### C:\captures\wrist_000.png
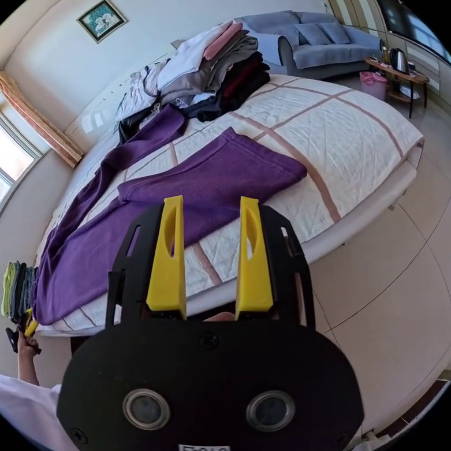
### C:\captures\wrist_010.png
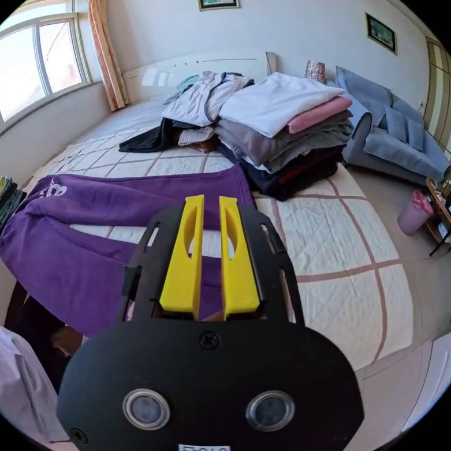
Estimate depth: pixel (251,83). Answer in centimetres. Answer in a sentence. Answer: Pixel (251,83) sits about 38.0 centimeters away.
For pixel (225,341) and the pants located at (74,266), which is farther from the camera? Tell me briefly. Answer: Farther: the pants located at (74,266)
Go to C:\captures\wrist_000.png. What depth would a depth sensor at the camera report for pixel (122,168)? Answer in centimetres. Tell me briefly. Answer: 42.9 centimeters, roughly.
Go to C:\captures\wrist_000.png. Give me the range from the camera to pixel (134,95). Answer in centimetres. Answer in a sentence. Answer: The depth is 38.0 centimeters.
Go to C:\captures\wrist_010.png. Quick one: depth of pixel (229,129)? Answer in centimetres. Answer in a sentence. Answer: The depth is 31.3 centimeters.
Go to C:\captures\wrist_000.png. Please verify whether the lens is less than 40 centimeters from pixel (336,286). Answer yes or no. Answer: no
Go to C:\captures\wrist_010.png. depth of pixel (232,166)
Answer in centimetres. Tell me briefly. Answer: 38.2 centimeters from the camera.
